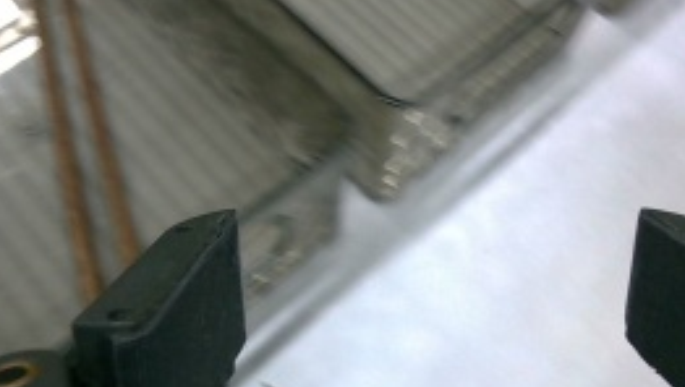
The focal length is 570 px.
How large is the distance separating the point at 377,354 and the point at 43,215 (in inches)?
5.98

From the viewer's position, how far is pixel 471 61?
0.202 meters

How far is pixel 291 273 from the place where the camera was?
0.793 ft

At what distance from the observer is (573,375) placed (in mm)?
226

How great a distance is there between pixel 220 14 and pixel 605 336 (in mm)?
244

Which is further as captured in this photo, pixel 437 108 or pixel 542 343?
pixel 542 343

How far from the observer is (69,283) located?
0.772 ft

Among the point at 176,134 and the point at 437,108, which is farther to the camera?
the point at 176,134

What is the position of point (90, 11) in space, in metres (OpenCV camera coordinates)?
(-0.127, -0.092, 0.300)

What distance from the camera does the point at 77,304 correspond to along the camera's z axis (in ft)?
0.759

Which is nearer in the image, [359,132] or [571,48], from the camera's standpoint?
[359,132]

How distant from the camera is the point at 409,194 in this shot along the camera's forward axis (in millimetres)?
261

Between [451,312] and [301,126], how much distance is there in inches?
4.37

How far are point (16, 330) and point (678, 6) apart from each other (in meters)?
0.379

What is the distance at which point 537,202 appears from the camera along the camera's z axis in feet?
0.859

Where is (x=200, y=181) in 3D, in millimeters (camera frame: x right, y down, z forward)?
(-62, -5, 258)

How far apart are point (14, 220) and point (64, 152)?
36 mm

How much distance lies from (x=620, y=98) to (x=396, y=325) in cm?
17.5

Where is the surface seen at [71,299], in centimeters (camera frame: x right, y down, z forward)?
(-10.6, 4.2, 23.2)

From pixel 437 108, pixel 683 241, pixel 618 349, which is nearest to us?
pixel 683 241

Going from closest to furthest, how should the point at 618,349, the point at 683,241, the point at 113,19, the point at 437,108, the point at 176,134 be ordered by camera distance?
the point at 683,241 < the point at 437,108 < the point at 618,349 < the point at 176,134 < the point at 113,19

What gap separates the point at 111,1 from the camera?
0.303 metres

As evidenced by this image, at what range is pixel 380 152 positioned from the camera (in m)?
0.221
